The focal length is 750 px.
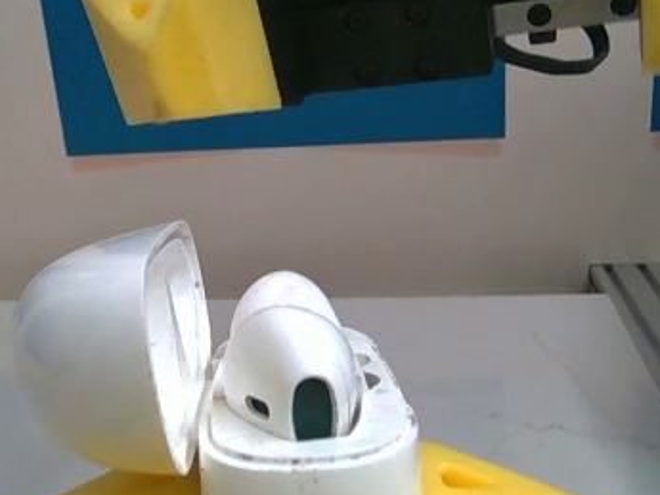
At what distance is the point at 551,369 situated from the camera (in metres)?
0.543

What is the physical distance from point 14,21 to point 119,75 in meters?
0.626

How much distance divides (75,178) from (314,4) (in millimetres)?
590

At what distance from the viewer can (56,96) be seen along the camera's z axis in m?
0.702

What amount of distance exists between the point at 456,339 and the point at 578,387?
0.104 m

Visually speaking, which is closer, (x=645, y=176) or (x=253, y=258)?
(x=645, y=176)

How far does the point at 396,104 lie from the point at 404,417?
62.1 centimetres

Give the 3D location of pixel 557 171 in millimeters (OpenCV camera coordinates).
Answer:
(205, -70, 681)

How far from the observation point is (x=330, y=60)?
198 mm

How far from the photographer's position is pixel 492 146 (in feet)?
2.220

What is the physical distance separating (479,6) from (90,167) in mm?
607

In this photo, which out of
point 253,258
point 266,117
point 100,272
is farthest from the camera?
point 253,258

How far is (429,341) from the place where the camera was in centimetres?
59.6

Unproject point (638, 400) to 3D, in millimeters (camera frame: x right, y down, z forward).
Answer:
(201, 99, 502)

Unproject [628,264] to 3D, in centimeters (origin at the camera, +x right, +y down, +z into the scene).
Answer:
(27.5, 1.5, 70.2)

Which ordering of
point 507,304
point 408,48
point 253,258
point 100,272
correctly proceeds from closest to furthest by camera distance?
point 100,272
point 408,48
point 507,304
point 253,258

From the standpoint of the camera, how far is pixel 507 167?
683 millimetres

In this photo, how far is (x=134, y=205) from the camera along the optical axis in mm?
732

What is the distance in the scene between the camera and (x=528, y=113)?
66.3 cm

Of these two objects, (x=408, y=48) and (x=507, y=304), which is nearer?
(x=408, y=48)

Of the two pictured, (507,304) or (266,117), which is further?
(266,117)

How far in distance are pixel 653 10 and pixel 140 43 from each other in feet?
0.273

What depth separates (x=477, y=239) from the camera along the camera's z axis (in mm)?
711
